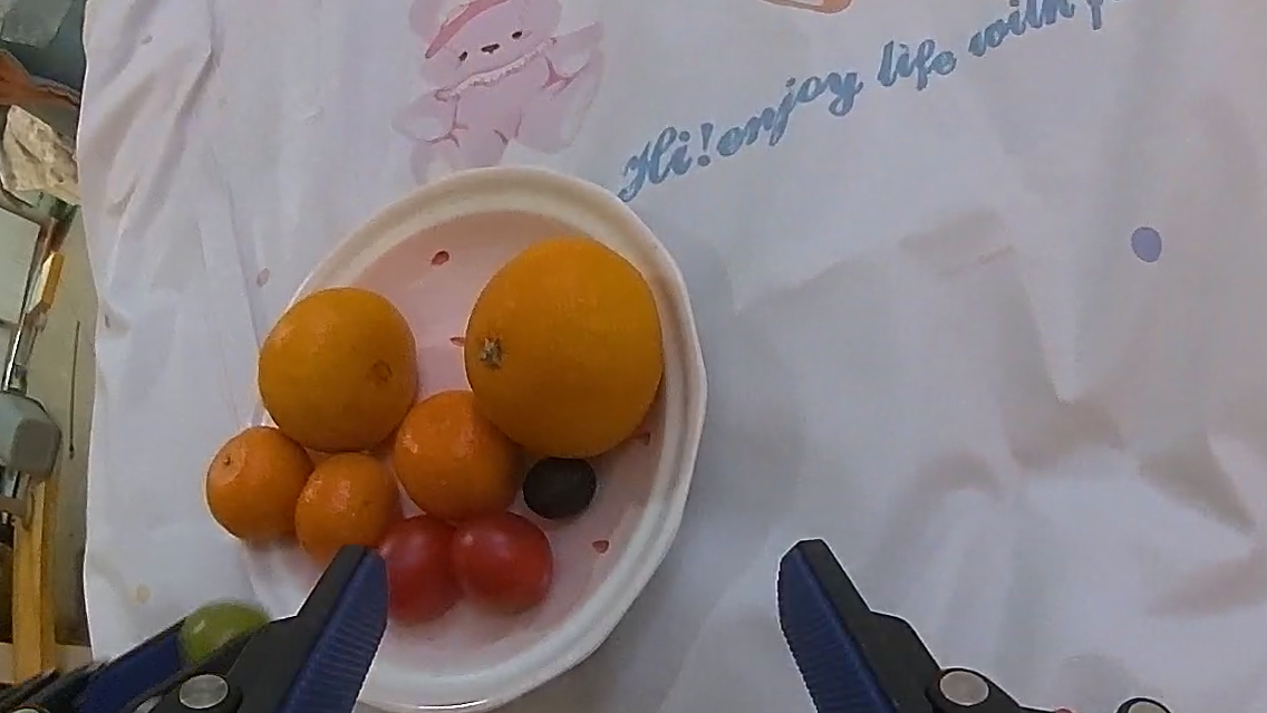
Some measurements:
To pick up the red tomato seen at (501, 552), how wide is it across in inches?

1.2 in

distance camera the red tomato seen at (501, 552)
I need it in inches.

8.0 in

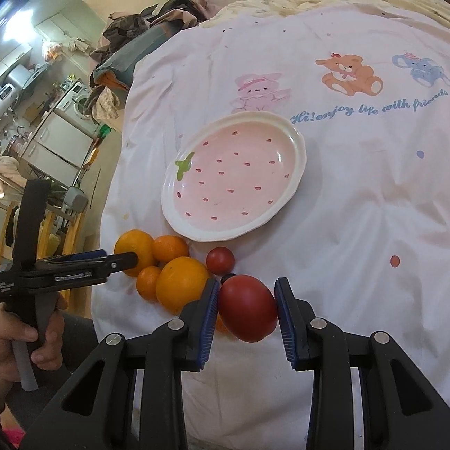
distance camera the bed cover seen at (403, 233)
I need it in inches.

6.4 in

